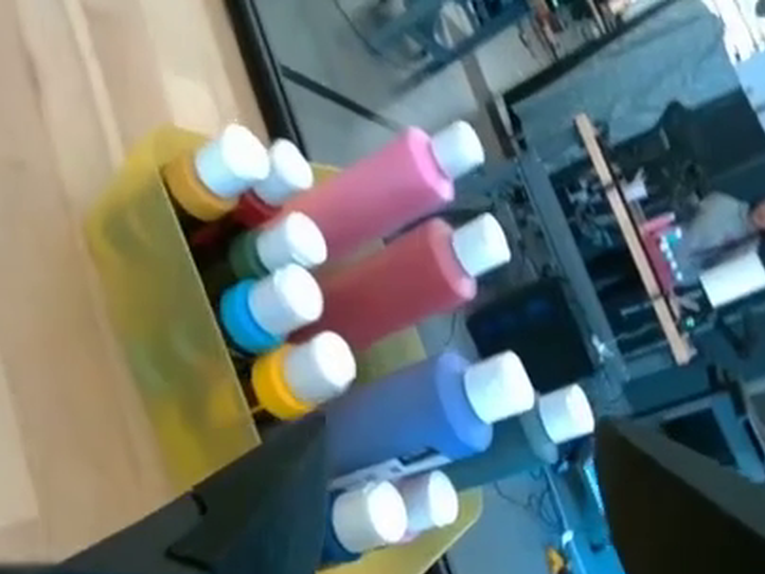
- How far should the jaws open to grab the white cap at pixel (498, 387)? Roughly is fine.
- About 3 cm
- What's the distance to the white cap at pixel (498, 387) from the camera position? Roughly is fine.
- About 27 cm
